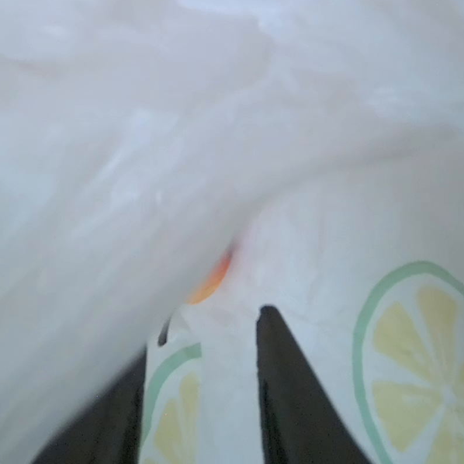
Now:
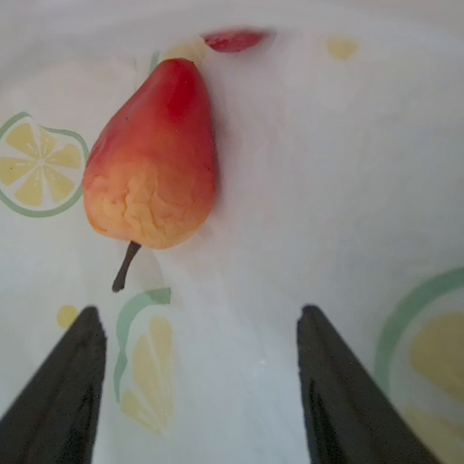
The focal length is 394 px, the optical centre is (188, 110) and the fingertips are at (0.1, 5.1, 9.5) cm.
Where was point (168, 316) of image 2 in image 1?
[198, 369]
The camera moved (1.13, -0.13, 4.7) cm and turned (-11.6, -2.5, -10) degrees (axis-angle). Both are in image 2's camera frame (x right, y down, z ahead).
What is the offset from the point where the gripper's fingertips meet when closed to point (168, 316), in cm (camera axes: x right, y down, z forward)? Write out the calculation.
In image 1: (198, 369)
Lens distortion: small
With the camera's turn undone = (198, 369) rotated by (11.6, 2.5, 10) degrees = (179, 267)
Parallax in y = 267 - 316 = -49 px
Pixels from centre = 267 - 110 = 157 px
Depth = (focal length * move down - pixels from centre * move ahead) / parallax = (394 * (-0.13) - 157 * 4.7) / (-49) = (-51.22 - 737.9) / (-49) = -789.12 / (-49) = 16.1 cm
Right of the camera: about -0.8 cm
Down from the camera: about 7.9 cm
Offset = (right, down, depth) - fingertips = (-0.8, 7.9, 16.1) - (0.1, 5.1, 9.5) = (-0.9, 2.8, 6.6) cm
Between the fingers? no
